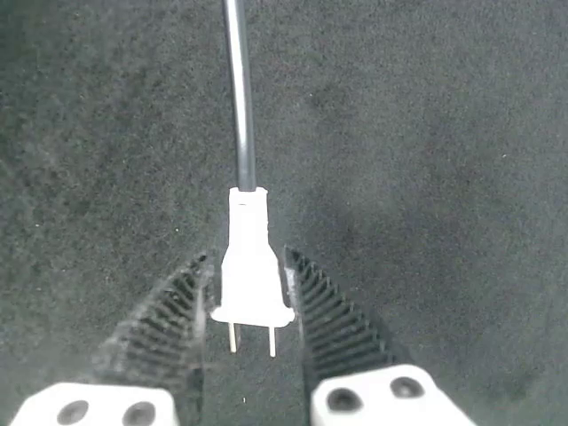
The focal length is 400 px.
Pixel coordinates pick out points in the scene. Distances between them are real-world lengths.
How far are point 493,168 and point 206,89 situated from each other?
15.7 centimetres

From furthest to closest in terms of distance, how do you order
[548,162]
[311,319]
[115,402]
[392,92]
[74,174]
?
[548,162] → [392,92] → [74,174] → [311,319] → [115,402]

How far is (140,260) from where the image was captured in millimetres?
180

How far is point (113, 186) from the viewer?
0.570ft

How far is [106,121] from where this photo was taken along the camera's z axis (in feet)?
0.56

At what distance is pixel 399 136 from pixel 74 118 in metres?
0.15

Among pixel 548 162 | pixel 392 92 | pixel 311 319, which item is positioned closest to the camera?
pixel 311 319

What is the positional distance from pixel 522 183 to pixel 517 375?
0.380 ft

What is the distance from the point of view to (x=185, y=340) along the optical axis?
0.09 m

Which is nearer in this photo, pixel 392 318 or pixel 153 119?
pixel 153 119

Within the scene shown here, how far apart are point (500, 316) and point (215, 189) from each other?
0.18 meters

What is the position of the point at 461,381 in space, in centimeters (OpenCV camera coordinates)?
(10.4, 10.0, 23.2)

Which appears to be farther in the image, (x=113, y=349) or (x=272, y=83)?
(x=272, y=83)

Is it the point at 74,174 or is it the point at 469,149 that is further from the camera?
the point at 469,149

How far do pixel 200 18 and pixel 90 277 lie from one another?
12.2 cm

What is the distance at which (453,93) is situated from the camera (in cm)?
20.9

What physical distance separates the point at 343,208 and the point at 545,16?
0.501 feet

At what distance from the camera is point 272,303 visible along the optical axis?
0.11 metres

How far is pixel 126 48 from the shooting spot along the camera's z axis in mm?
169

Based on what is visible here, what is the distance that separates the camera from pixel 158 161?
0.581ft

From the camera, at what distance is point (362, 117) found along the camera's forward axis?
0.651 ft

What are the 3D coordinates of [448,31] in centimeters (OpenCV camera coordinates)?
(8.5, -8.8, 20.4)

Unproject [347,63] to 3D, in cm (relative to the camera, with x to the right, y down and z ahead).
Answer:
(3.3, -6.9, 19.3)
